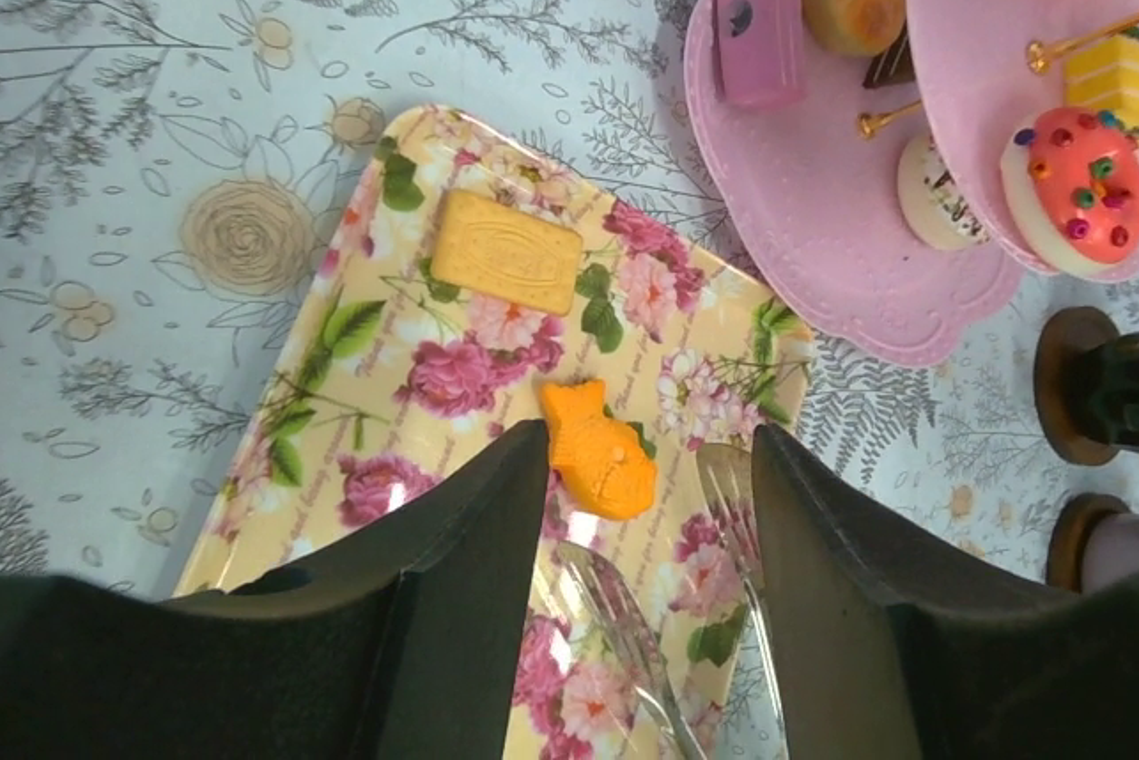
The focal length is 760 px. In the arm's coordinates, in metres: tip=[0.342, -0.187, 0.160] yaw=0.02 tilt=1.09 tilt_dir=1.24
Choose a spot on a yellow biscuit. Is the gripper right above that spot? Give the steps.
Yellow biscuit: at (505, 254)
Spot straight below the gripper: (426, 433)
Offset right in the picture: about 0.024 m
Offset up in the picture: about 0.067 m
Picture right, in the arm's axes = (cos(yaw), sin(yaw)) = (cos(0.02), sin(0.02)) = (1.000, 0.020)
Picture up, in the arm's axes = (-sin(yaw), cos(yaw)) = (-0.020, 1.000)
Move = offset right * picture right + offset up * picture up = 0.024 * (1.000, 0.020) + 0.067 * (-0.020, 1.000) = (0.023, 0.067) m
Target = tip + move = (0.342, -0.187) + (0.023, 0.067) = (0.365, -0.120) m
Distance to move = sqrt(0.023^2 + 0.067^2) = 0.071 m
Lined up (within 0.02 m)? 0.071 >= 0.02, so no
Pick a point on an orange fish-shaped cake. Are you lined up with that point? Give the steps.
Orange fish-shaped cake: at (599, 457)
Spot straight below the gripper: (426, 433)
Offset right in the picture: about 0.061 m
Offset up in the picture: about -0.009 m
Picture right, in the arm's axes = (cos(yaw), sin(yaw)) = (cos(0.02), sin(0.02)) = (1.000, 0.020)
Picture up, in the arm's axes = (-sin(yaw), cos(yaw)) = (-0.020, 1.000)
Move = offset right * picture right + offset up * picture up = 0.061 * (1.000, 0.020) + (-0.009) * (-0.020, 1.000) = (0.061, -0.008) m
Target = tip + move = (0.342, -0.187) + (0.061, -0.008) = (0.403, -0.195) m
Distance to move = sqrt(0.061^2 + (-0.008)^2) = 0.062 m
Lined up (within 0.02 m)? 0.062 >= 0.02, so no
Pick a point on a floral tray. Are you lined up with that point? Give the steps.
Floral tray: at (417, 360)
Spot straight below the gripper: (426, 433)
Offset right in the picture: about -0.004 m
Offset up in the picture: about 0.026 m
Picture right, in the arm's axes = (cos(yaw), sin(yaw)) = (cos(0.02), sin(0.02)) = (1.000, 0.020)
Picture up, in the arm's axes = (-sin(yaw), cos(yaw)) = (-0.020, 1.000)
Move = offset right * picture right + offset up * picture up = -0.004 * (1.000, 0.020) + 0.026 * (-0.020, 1.000) = (-0.005, 0.026) m
Target = tip + move = (0.342, -0.187) + (-0.005, 0.026) = (0.337, -0.161) m
Distance to move = sqrt((-0.005)^2 + 0.026^2) = 0.026 m
Lined up (within 0.02 m)? 0.026 >= 0.02, so no
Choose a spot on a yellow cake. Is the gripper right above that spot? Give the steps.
Yellow cake: at (1131, 78)
Spot straight below the gripper: (426, 433)
Offset right in the picture: about 0.246 m
Offset up in the picture: about 0.147 m
Picture right, in the arm's axes = (cos(yaw), sin(yaw)) = (cos(0.02), sin(0.02)) = (1.000, 0.020)
Picture up, in the arm's axes = (-sin(yaw), cos(yaw)) = (-0.020, 1.000)
Move = offset right * picture right + offset up * picture up = 0.246 * (1.000, 0.020) + 0.147 * (-0.020, 1.000) = (0.243, 0.152) m
Target = tip + move = (0.342, -0.187) + (0.243, 0.152) = (0.585, -0.035) m
Distance to move = sqrt(0.243^2 + 0.152^2) = 0.287 m
Lined up (within 0.02 m)? 0.287 >= 0.02, so no
